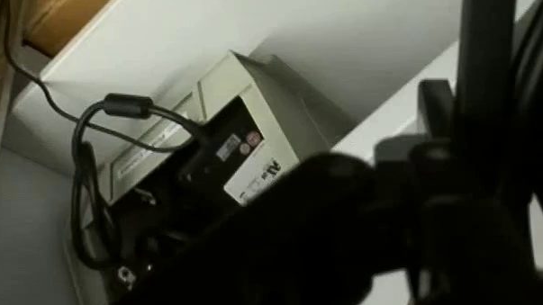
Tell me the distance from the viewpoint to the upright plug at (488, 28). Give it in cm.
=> 14.0 centimeters
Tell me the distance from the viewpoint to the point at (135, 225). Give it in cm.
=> 55.5 centimeters
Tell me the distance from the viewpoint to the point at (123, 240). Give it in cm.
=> 55.4 centimeters
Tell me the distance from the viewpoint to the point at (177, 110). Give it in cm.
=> 56.5 centimeters
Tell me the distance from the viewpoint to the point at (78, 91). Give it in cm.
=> 61.8 centimeters
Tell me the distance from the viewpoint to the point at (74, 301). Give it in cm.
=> 59.3 centimeters
